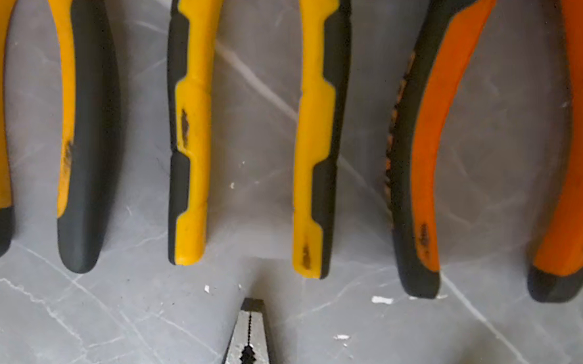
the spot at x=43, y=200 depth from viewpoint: 14.8 cm.
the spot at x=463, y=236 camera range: 14.7 cm.
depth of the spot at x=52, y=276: 15.0 cm.
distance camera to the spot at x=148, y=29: 14.4 cm.
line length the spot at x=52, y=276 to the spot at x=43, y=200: 2.7 cm.
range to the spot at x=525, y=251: 14.7 cm.
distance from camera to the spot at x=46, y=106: 14.6 cm.
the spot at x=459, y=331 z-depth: 14.9 cm.
